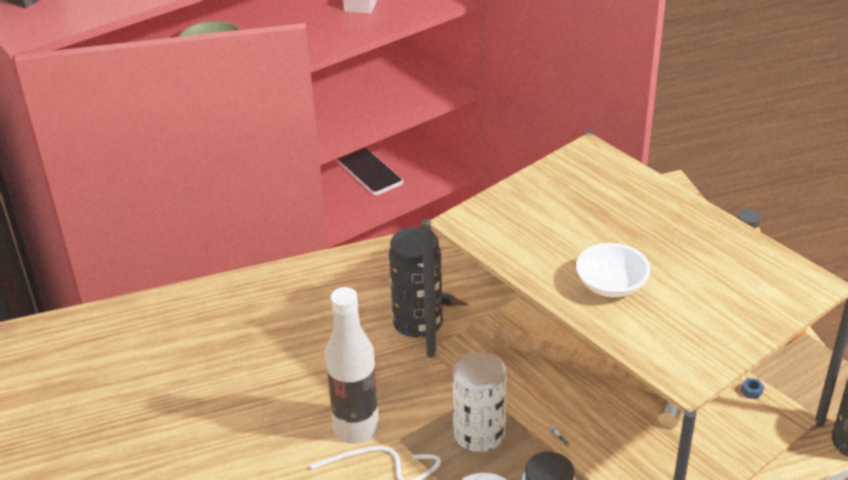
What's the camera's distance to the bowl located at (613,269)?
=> 4.8 ft from the camera.
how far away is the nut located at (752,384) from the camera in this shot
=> 5.3 ft from the camera.
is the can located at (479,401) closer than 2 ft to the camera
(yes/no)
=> No
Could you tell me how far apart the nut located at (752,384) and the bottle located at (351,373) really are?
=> Looks like 1.8 ft.
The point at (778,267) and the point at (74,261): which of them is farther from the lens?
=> That's the point at (74,261).
